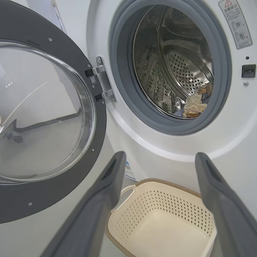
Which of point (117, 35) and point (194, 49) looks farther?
point (194, 49)

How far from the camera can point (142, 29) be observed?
49.0 cm

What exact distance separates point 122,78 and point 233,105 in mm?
301

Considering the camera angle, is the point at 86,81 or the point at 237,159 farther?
the point at 86,81

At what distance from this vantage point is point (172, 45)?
0.635m

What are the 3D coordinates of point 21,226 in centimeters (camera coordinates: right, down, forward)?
(-40.0, 37.0, 70.7)

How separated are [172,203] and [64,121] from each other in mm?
400

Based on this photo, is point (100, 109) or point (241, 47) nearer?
point (241, 47)

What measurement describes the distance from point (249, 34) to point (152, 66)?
0.448 meters

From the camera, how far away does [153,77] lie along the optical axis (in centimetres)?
67.2

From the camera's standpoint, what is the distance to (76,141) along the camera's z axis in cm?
51.5

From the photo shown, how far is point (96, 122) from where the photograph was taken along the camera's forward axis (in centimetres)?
53.9

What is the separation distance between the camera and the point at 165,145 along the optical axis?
510 millimetres

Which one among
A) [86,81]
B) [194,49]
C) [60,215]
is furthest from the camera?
[60,215]

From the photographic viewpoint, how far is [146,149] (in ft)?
1.821

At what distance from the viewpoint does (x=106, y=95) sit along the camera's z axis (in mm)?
540

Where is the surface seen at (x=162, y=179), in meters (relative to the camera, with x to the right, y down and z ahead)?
(0.114, 0.174, 0.587)

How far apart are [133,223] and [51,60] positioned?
0.512 meters

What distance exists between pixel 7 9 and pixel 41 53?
0.318 feet

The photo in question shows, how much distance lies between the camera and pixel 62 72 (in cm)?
46.5

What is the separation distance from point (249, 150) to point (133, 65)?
1.252 ft

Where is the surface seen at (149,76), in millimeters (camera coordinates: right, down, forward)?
(78, -195, 660)

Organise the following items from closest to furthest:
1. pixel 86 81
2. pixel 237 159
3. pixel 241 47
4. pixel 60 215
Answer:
pixel 241 47, pixel 237 159, pixel 86 81, pixel 60 215
